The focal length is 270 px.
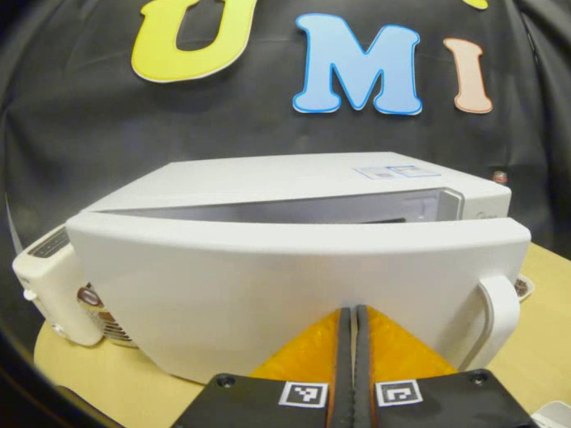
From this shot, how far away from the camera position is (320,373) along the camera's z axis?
8.6 centimetres

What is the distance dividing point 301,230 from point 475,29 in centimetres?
103.0

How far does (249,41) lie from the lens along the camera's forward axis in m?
0.500

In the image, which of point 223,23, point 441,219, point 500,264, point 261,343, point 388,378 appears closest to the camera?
point 388,378

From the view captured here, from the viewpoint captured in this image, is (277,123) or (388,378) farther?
(277,123)

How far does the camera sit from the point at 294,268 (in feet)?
0.444

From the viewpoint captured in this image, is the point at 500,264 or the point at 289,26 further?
the point at 289,26

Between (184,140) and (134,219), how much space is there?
1.517 ft

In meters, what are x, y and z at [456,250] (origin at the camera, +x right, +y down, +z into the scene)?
(0.093, 0.025, 0.123)

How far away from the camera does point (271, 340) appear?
15.7 centimetres

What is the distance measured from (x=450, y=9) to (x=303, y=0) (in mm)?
522

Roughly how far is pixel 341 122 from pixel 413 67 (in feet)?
0.960

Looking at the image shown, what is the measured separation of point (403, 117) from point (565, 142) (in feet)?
2.289

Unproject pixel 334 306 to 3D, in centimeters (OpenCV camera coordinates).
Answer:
(2.5, 6.1, 14.1)

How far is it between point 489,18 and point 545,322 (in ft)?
3.806

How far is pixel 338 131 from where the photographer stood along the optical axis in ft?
1.976

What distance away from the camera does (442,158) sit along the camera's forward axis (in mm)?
640

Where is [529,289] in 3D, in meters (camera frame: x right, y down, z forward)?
(0.454, 0.190, 0.329)

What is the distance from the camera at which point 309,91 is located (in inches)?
22.07

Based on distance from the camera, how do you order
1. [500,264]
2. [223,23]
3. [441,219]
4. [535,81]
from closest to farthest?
1. [500,264]
2. [441,219]
3. [223,23]
4. [535,81]

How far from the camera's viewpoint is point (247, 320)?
0.152 meters

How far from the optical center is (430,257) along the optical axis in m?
0.126

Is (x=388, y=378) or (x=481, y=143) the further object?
(x=481, y=143)
